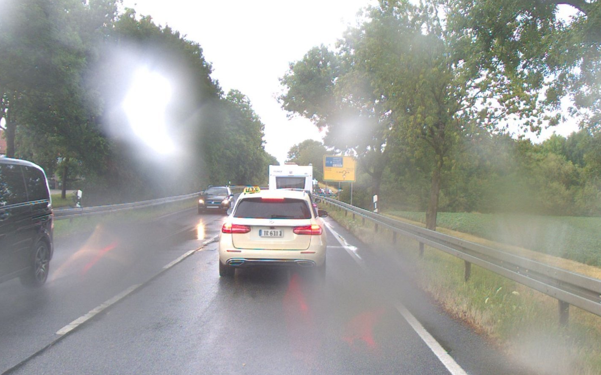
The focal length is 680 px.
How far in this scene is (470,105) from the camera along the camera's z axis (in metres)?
28.8

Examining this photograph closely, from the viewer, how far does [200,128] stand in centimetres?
5835

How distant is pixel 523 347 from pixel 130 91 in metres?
31.5

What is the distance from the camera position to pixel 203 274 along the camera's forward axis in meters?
12.4

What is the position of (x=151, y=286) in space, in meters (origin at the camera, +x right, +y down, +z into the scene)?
(-2.40, 1.52, 11.01)

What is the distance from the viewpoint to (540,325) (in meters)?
7.49

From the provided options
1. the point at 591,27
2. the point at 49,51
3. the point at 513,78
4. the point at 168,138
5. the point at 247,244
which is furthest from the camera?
the point at 168,138

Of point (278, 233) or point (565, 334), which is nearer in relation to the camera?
point (565, 334)

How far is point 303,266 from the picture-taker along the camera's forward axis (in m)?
10.8

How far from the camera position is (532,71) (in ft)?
49.4

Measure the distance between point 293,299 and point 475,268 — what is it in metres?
3.63

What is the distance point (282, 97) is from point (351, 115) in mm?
6312

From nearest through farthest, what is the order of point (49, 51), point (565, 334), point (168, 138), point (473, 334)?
point (565, 334), point (473, 334), point (49, 51), point (168, 138)

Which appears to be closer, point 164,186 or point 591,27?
point 591,27

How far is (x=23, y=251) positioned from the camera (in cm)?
932

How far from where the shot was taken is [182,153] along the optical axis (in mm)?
56850

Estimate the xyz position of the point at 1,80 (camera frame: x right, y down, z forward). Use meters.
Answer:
(-12.75, -4.37, 29.36)

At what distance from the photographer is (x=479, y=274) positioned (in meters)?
11.7

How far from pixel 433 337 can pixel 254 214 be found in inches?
171

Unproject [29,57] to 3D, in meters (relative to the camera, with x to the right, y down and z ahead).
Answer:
(-10.73, -4.91, 27.14)

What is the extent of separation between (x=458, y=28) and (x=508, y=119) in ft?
53.9

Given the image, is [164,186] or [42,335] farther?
[164,186]

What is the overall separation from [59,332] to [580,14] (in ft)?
22.7
